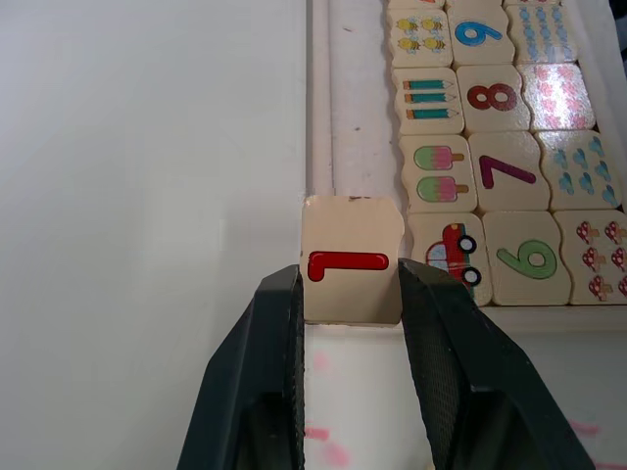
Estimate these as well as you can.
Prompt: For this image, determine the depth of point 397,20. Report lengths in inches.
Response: 7.2 inches.

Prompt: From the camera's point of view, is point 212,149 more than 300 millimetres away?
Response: No.

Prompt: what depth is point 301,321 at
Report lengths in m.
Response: I'd say 0.085 metres.

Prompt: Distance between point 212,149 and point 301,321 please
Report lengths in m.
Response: Just about 0.111 metres.

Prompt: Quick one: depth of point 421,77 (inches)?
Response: It's about 6.7 inches away.

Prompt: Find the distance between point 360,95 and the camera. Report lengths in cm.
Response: 17.2 centimetres or so.

